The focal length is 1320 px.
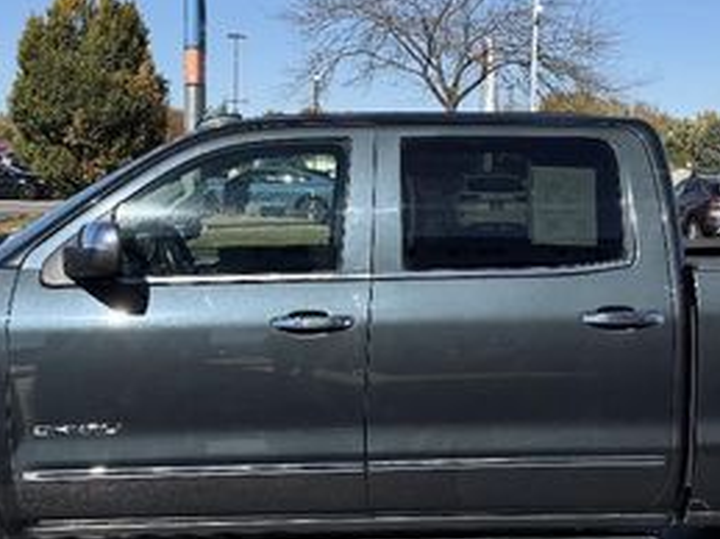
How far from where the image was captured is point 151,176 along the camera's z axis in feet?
15.2

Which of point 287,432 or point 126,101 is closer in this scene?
point 287,432

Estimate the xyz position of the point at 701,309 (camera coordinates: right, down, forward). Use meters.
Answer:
(1.16, 0.14, 4.46)

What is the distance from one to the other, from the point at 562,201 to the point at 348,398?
1024mm

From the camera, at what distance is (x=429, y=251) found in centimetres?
453

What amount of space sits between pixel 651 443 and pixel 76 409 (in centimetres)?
194

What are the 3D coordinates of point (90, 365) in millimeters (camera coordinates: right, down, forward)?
(-886, 315, 4379)

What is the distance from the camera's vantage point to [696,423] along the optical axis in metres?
4.49

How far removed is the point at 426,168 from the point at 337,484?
1136 millimetres

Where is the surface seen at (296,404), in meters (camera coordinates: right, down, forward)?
(-0.21, 0.45, 4.42)

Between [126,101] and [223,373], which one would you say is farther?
[126,101]

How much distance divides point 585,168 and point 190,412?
1.62 m

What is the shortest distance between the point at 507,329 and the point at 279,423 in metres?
0.83

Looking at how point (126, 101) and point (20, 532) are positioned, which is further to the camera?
point (126, 101)

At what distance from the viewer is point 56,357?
4.38 metres

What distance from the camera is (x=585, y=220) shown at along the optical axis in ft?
15.1

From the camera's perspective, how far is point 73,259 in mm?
4247

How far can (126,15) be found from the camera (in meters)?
37.9

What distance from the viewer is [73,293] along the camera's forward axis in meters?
4.41

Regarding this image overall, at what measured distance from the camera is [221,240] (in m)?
4.69

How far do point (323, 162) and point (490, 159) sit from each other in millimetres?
590
